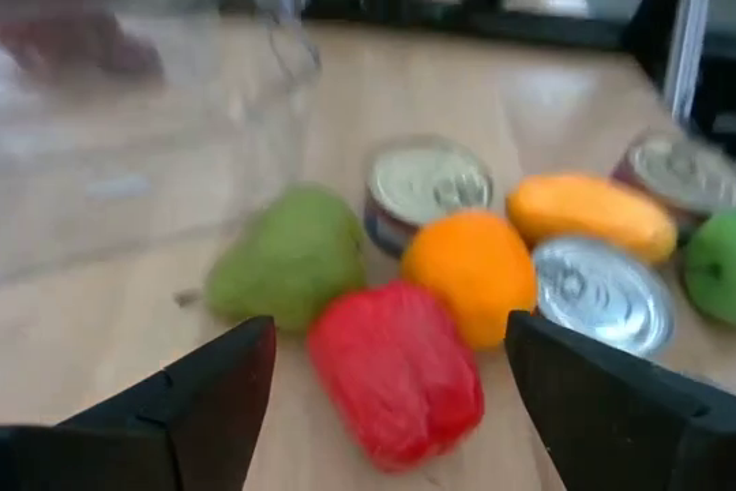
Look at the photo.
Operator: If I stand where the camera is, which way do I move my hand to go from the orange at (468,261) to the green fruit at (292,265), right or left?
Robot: Left
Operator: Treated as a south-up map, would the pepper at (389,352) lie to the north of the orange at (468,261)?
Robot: Yes
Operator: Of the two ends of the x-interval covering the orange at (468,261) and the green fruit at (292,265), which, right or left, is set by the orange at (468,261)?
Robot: Right
